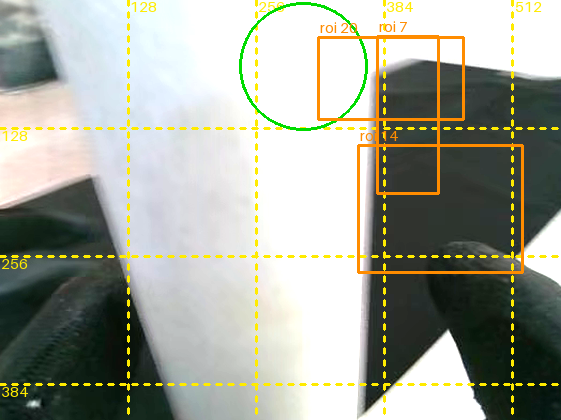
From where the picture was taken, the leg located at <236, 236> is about 6.0 centimetres away.
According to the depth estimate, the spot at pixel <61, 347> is 6.2 centimetres from the camera.
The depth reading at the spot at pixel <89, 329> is 6.6 centimetres.
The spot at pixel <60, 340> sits 6.3 centimetres from the camera.
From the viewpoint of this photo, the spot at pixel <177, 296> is 6.5 centimetres away.
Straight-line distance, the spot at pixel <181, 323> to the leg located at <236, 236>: 1.9 centimetres.
